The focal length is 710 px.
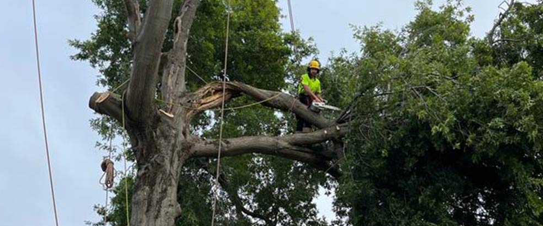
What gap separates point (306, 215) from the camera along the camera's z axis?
38.4ft

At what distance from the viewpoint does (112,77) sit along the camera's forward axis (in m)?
11.4

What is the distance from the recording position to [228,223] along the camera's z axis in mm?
10535

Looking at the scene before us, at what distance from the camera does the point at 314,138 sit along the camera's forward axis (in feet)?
29.8

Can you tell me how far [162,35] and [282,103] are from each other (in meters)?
3.55

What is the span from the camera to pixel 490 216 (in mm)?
8816

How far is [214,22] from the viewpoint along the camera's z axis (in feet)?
37.1

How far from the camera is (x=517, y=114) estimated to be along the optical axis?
7.21 metres

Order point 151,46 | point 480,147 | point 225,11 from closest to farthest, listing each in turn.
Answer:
point 151,46
point 480,147
point 225,11

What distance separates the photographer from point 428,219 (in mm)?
8226

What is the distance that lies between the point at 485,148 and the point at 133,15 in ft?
12.8

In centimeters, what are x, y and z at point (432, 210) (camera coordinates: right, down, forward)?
(186, 112, 819)

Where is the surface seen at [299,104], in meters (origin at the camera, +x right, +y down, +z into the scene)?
(0.38, -0.12, 9.45)

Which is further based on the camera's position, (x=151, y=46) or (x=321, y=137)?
(x=321, y=137)

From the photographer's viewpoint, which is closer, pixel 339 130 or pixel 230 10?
pixel 339 130

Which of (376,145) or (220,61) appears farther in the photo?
(220,61)

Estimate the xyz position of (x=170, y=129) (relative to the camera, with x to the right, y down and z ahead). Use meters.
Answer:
(-1.11, 0.18, 7.76)

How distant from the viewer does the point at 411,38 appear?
1075 centimetres

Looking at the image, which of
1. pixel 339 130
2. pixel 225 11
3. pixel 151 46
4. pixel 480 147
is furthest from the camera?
pixel 225 11

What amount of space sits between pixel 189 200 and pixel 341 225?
8.12 ft

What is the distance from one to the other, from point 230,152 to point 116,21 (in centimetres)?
380

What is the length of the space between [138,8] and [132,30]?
35 centimetres

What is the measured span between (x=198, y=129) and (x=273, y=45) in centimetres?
194
